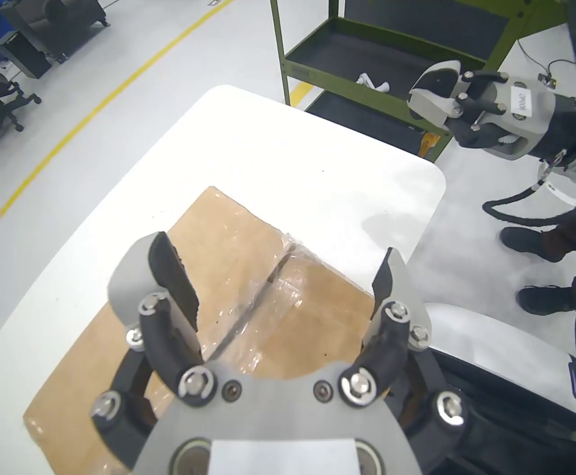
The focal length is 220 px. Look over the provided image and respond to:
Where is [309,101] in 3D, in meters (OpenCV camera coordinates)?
(0.187, -0.877, 1.340)

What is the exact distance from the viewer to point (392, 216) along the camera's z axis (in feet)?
1.200

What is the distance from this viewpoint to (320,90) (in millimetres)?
1379

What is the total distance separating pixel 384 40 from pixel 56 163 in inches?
85.97

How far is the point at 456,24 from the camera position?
646 millimetres

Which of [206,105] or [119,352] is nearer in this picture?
[119,352]

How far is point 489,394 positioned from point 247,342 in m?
0.732

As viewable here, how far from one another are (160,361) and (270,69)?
1901 mm

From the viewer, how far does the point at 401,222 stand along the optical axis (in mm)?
359

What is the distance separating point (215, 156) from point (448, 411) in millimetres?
507

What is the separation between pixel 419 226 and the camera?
0.353m

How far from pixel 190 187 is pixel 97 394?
0.366 m

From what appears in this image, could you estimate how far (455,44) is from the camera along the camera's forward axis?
0.701 m

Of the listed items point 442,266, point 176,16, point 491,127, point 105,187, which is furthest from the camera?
point 176,16

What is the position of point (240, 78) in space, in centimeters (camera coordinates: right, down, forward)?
(-28.6, -116.1, 149.7)

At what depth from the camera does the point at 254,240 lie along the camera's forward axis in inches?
7.98

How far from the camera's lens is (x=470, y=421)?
1.618ft

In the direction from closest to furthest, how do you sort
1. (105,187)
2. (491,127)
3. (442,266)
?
1. (491,127)
2. (442,266)
3. (105,187)

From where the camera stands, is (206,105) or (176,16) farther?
(176,16)

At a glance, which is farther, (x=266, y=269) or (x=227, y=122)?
(x=227, y=122)

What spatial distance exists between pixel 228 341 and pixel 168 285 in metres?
0.103

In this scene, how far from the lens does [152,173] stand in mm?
474

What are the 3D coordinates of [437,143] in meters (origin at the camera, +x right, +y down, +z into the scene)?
(0.495, -0.305, 0.651)
